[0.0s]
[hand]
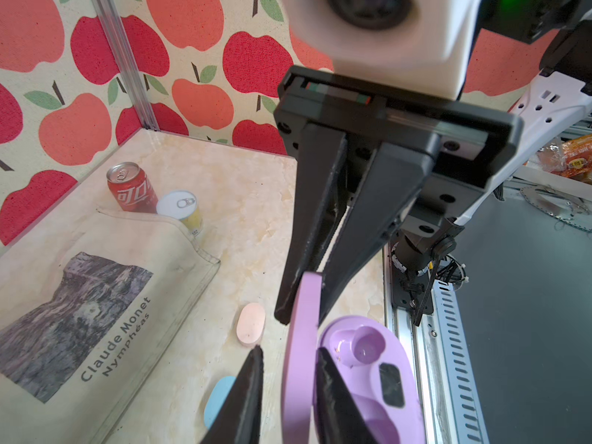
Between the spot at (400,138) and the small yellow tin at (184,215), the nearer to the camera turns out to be the spot at (400,138).
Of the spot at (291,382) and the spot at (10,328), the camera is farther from the spot at (10,328).
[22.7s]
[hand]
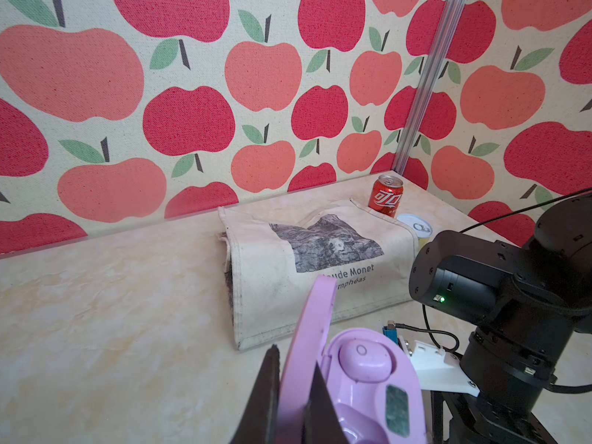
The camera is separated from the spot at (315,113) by 26.4 inches.
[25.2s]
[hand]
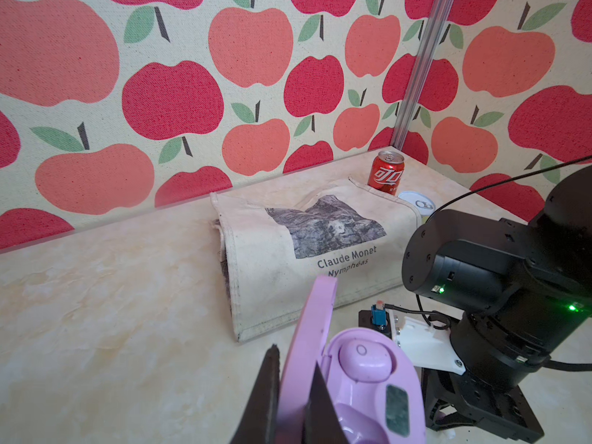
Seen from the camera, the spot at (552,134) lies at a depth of 22.7 inches.
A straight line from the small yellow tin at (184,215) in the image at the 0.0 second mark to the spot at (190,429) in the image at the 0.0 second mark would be 12.0 inches long.
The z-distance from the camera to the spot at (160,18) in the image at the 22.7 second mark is 16.4 inches.
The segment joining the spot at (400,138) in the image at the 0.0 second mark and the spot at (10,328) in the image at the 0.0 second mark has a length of 20.4 inches.
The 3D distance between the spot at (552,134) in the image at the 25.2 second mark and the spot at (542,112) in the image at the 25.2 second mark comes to 2.0 inches.
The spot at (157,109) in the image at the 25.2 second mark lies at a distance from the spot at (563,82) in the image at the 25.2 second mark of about 33.3 inches.
